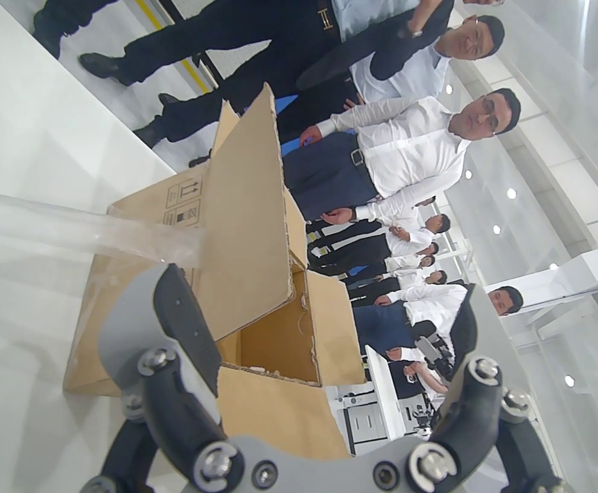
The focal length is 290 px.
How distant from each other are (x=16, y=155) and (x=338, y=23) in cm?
113.4

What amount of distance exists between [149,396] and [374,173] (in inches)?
52.64

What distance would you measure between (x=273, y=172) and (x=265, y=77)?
48.35 inches

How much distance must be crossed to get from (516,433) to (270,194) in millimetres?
201

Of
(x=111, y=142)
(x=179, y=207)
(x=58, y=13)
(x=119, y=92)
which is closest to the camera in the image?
(x=179, y=207)

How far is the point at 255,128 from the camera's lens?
283 mm

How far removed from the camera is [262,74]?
1267 mm

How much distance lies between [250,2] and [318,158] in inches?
24.49

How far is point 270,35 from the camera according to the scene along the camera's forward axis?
3.911 ft

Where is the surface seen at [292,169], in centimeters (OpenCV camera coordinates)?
(-2.9, -36.9, 143.1)

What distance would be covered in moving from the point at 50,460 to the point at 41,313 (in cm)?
13.6

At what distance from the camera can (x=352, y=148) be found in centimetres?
130.3

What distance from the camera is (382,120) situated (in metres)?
1.322

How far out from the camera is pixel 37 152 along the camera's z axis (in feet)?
1.107

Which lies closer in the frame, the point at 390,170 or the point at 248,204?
the point at 248,204

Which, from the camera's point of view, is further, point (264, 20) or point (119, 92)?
point (119, 92)

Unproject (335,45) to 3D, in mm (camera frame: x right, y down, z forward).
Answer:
(139, -768, 1136)

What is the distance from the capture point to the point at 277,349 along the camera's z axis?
52.6cm

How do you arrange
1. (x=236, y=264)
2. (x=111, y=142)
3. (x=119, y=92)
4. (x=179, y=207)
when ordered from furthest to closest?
(x=119, y=92), (x=111, y=142), (x=179, y=207), (x=236, y=264)

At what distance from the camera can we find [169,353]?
3.07 inches

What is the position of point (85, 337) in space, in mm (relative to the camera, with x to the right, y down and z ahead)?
(-219, 93, 296)

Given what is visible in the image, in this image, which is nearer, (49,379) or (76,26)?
(49,379)

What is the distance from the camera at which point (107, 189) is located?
411mm
